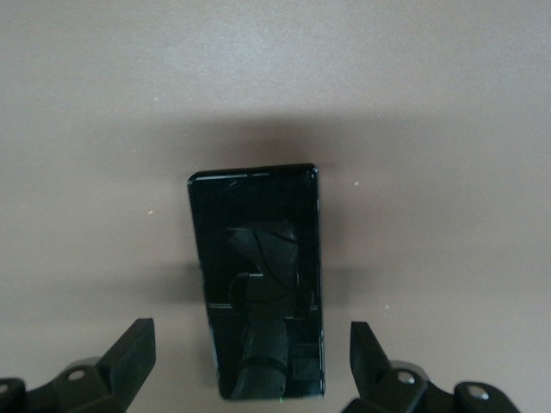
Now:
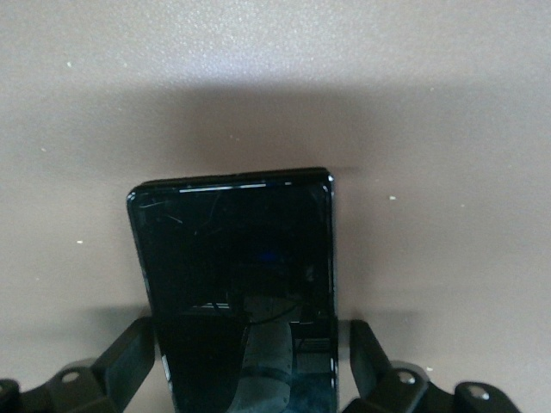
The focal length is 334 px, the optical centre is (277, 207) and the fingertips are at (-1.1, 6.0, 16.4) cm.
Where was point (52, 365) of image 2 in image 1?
[119, 319]
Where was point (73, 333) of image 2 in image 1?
[140, 285]
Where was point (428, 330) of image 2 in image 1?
[384, 280]
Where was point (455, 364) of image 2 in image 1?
[405, 303]
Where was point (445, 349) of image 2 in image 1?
[397, 293]
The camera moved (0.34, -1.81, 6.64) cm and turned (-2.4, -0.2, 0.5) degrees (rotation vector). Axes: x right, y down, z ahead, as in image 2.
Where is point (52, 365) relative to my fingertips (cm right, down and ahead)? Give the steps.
In image 1: (119, 319)
Lens distortion: small
With the camera's turn undone = (119, 319) rotated by (2.4, 0.2, -0.5) degrees = (123, 305)
Shift in x = 123 - 52 = 71 px
Pixels from centre = 123 - 277 = -154 px
Depth = (focal length * move right - pixels from centre * move ahead) / shift = (334 * 0.34 - (-154) * 6.64) / 71 = (113.56 - (-1022.56)) / 71 = 1136.12 / 71 = 16.0 cm
Right of the camera: about -11.0 cm
Down from the camera: about 7.6 cm
From the fingertips = (right, down, depth) - fingertips = (-11.0, 7.6, 16.0) - (-1.1, 6.0, 16.4) = (-9.9, 1.6, -0.4) cm
Between the fingers? no
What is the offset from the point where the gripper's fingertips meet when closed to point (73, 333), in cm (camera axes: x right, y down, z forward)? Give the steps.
In image 1: (140, 285)
Lens distortion: small
With the camera's turn undone = (140, 285) rotated by (2.4, 0.2, -0.5) degrees = (143, 271)
Shift in x = 143 - 73 = 70 px
Pixels from centre = 143 - 277 = -134 px
Depth = (focal length * move right - pixels from centre * move ahead) / shift = (334 * 0.34 - (-134) * 6.64) / 70 = (113.56 - (-889.76)) / 70 = 1003.32 / 70 = 14.3 cm
Right of the camera = (x - centre x) * depth / focal length = (73 - 277) * 14.3 / 334 = -8.7 cm
Down from the camera = (y - centre y) * depth / focal length = (333 - 207) * 14.3 / 334 = 5.4 cm
From the fingertips = (right, down, depth) - fingertips = (-8.7, 5.4, 14.3) - (-1.1, 6.0, 16.4) = (-7.6, -0.6, -2.1) cm
Between the fingers? no
